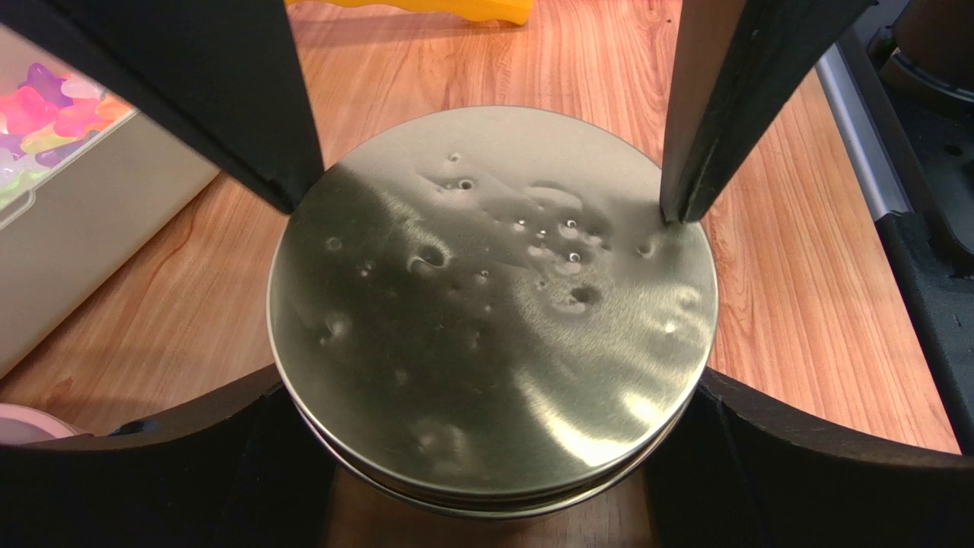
> What's the depth to the round metal lid @ 491,295?
[A] 84 mm
[B] 51 mm
[A]
> From this photo, how wide is the round metal lid @ 491,295?
[A] 53 mm
[B] 77 mm
[B]
